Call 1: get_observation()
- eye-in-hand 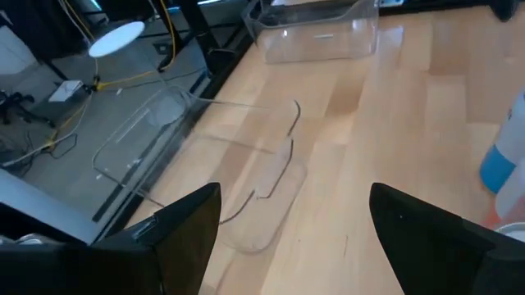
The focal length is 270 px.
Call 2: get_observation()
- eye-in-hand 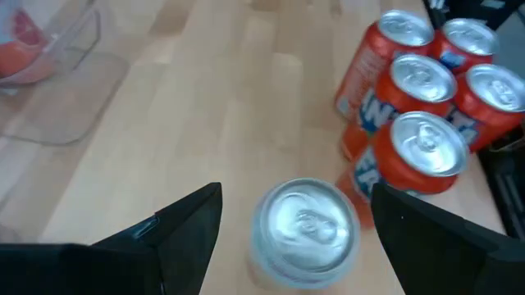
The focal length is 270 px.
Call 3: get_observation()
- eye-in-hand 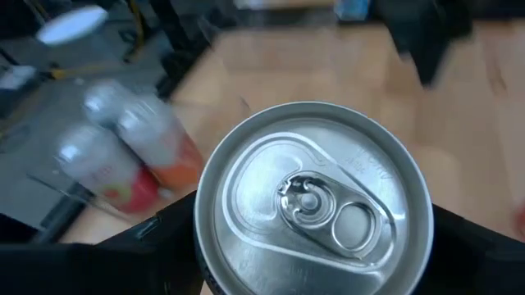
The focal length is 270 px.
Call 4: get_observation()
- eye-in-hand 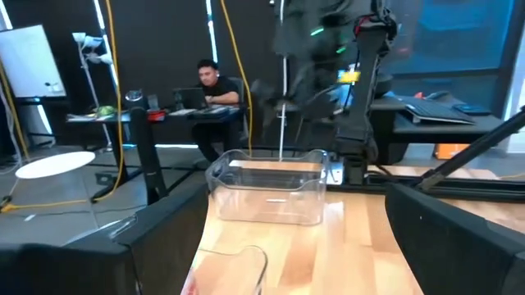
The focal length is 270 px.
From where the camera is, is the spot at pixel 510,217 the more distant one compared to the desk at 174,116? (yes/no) no
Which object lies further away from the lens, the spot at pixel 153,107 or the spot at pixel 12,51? spot at pixel 12,51
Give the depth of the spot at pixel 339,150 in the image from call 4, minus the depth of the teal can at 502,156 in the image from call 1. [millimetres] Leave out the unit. 379
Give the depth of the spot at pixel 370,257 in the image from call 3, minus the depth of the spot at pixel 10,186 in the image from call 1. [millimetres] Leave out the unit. -772
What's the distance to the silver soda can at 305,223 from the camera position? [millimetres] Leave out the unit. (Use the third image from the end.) 150
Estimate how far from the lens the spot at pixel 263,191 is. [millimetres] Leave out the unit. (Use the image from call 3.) 82
